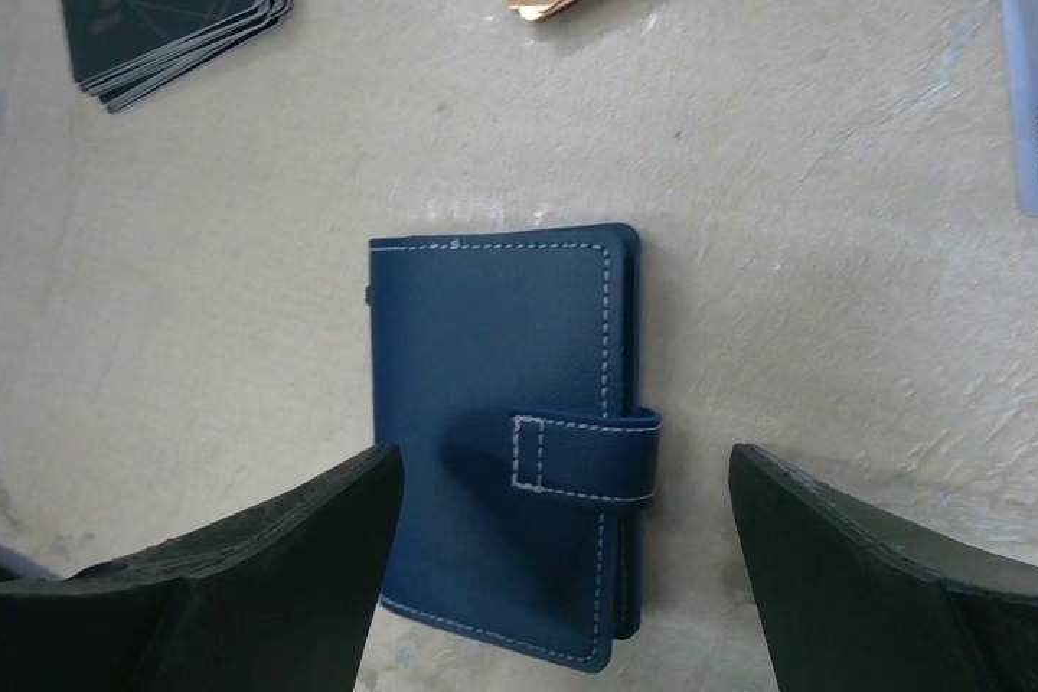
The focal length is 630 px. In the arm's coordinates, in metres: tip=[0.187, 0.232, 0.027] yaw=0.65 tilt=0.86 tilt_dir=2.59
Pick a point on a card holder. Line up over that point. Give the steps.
Card holder: pixel (515, 417)
Spot straight below the gripper: (563, 465)
Error right in the picture ~ -0.011 m
Error up in the picture ~ 0.012 m
Picture right, in the arm's axes = (cos(yaw), sin(yaw)) = (cos(0.65), sin(0.65)) = (0.796, 0.605)
Picture up, in the arm's axes = (-sin(yaw), cos(yaw)) = (-0.605, 0.796)
Move = error right * picture right + error up * picture up = -0.011 * (0.796, 0.605) + 0.012 * (-0.605, 0.796) = (-0.016, 0.003) m
Goal = tip + move = (0.187, 0.232) + (-0.016, 0.003) = (0.171, 0.235) m
Length of the move = sqrt((-0.016)**2 + 0.003**2) = 0.016 m
Lined up before moving (within 0.02 m)? 0.016 < 0.02, so yes
